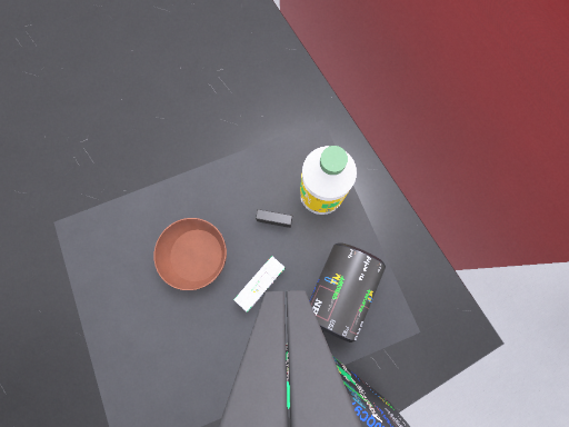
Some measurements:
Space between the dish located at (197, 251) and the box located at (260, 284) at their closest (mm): 37
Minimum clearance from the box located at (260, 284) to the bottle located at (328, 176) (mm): 88
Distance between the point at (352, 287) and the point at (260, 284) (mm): 124
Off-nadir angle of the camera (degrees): 11
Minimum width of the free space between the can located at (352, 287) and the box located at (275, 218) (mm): 66
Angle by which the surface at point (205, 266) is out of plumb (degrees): 90
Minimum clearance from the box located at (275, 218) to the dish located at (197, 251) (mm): 52
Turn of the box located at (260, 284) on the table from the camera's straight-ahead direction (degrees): 45
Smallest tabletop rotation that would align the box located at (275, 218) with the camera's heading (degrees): 76
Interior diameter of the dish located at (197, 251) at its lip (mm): 96
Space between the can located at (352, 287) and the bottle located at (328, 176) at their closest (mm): 49
